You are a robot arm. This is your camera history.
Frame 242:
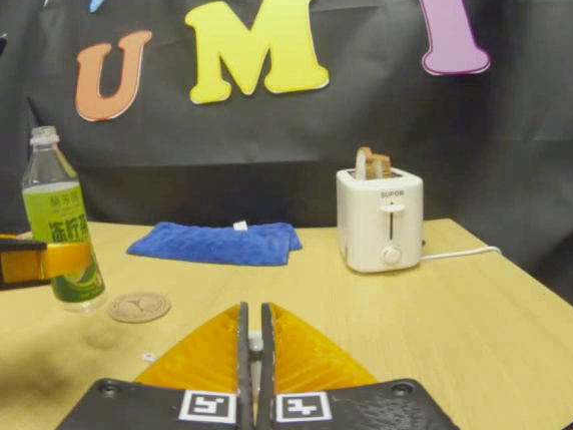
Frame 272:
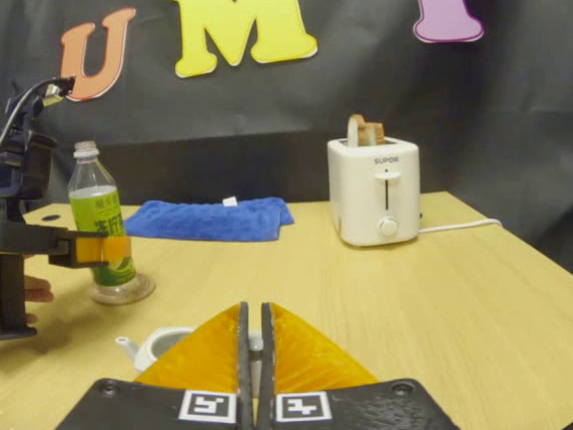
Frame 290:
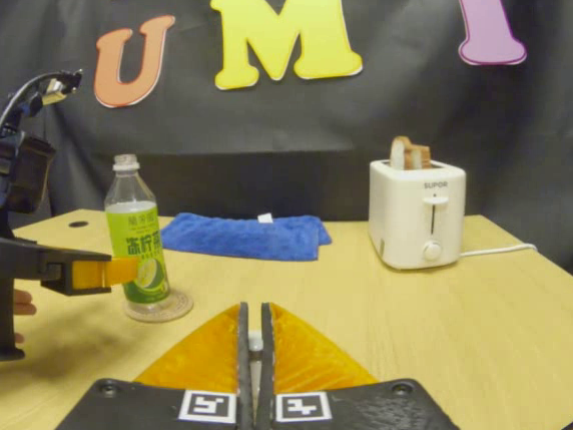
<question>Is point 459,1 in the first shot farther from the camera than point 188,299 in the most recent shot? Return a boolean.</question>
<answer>True</answer>
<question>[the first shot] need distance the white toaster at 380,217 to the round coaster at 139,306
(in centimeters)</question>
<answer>Roughly 37.0 centimetres</answer>
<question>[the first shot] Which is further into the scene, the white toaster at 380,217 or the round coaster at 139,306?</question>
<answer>The white toaster</answer>
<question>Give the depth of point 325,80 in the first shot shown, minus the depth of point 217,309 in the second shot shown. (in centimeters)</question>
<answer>30.1 centimetres</answer>
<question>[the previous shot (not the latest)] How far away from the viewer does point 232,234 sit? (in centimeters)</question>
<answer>Roughly 54.3 centimetres</answer>
